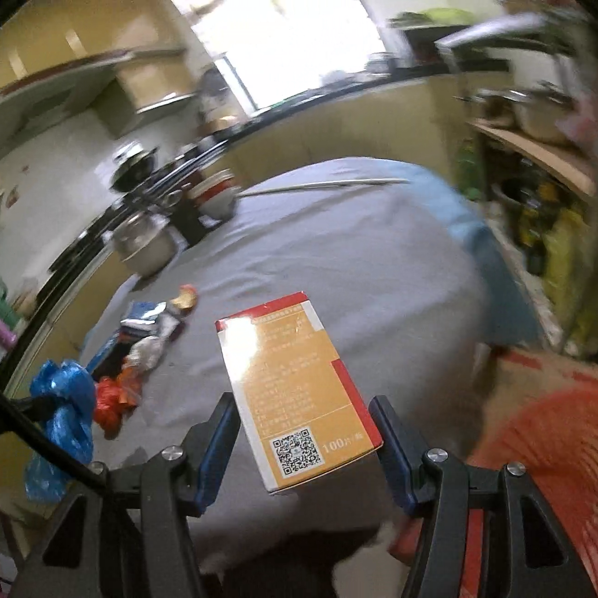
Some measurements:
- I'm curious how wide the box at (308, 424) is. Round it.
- roughly 0.05 meters
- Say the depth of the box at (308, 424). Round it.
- roughly 0.10 meters
